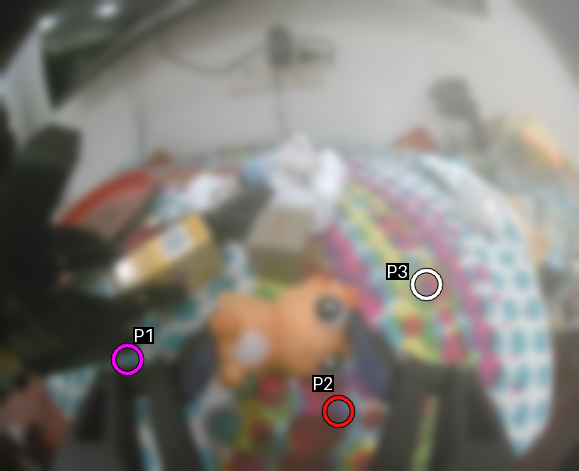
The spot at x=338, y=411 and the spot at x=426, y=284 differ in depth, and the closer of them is the spot at x=338, y=411.
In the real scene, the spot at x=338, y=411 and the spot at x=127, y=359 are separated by 17.5 centimeters, point to point.
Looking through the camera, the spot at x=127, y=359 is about 14.2 centimeters away.
